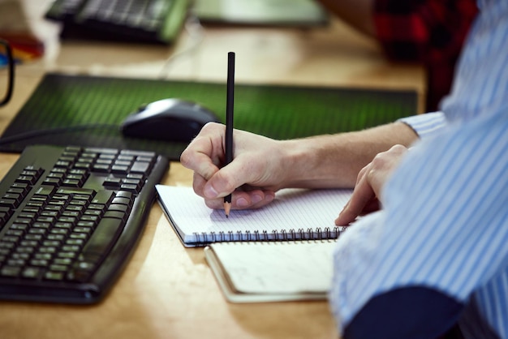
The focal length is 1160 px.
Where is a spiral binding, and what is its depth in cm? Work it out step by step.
Pixel: (268, 235)
Edge pixels: (196, 237), (342, 230)
Apparent size = √((342 − 196)² + (237 − 230)²) = 146 px
Real size ≈ 14.2 cm
Depth = focal length × real size / apparent size = 1160 × 14.2 / 146 = 112.8 cm
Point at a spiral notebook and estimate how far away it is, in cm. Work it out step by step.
Pixel: (255, 222)
Edge pixels: (167, 217), (337, 214)
Apparent size = √((337 − 167)² + (217 − 214)²) = 170 px
Real size ≈ 17.0 cm
Depth = focal length × real size / apparent size = 1160 × 17.0 / 170 = 116.0 cm
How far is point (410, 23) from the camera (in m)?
1.694
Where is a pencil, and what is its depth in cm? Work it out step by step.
Pixel: (229, 122)
Edge pixels: (227, 216), (230, 52)
Apparent size = √((230 − 227)² + (216 − 52)²) = 164 px
Real size ≈ 16.2 cm
Depth = focal length × real size / apparent size = 1160 × 16.2 / 164 = 114.6 cm
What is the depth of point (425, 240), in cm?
95.9
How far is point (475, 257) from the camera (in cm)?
96.7
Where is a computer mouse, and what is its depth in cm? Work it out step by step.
Pixel: (168, 121)
Edge pixels: (121, 125), (216, 116)
Apparent size = √((216 − 121)² + (125 − 116)²) = 95 px
Real size ≈ 11.1 cm
Depth = focal length × real size / apparent size = 1160 × 11.1 / 95 = 135.5 cm
